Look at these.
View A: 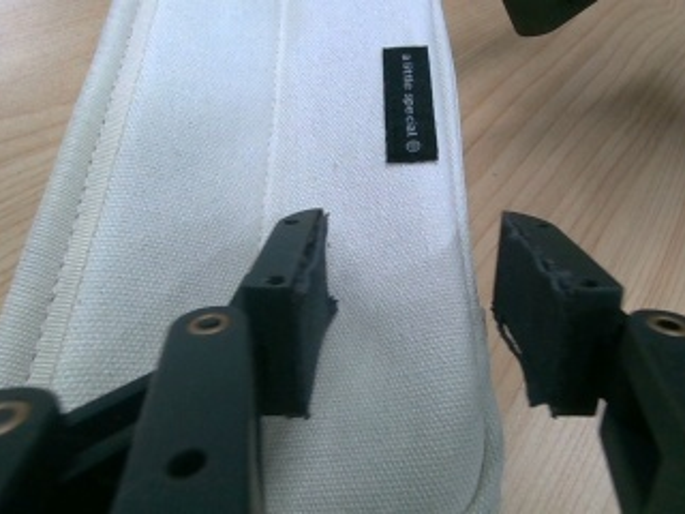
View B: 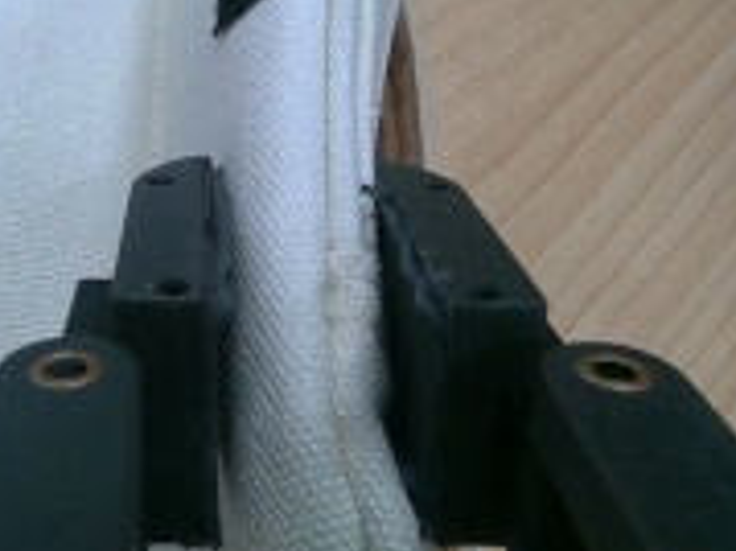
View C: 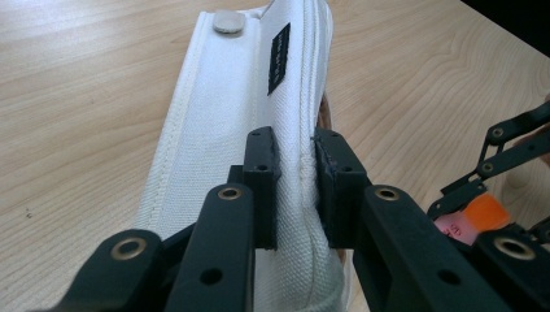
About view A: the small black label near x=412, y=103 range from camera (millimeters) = 135
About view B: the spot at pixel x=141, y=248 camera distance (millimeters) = 88
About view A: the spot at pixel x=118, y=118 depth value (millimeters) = 139
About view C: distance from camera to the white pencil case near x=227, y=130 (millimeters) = 189
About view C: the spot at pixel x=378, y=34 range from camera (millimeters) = 332
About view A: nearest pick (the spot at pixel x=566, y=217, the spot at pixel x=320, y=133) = spot at pixel x=320, y=133
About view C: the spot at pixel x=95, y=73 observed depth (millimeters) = 199
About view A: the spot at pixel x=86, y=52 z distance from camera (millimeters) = 170
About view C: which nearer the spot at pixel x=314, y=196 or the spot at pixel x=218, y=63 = spot at pixel x=314, y=196
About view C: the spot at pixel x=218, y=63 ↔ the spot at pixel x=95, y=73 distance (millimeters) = 87
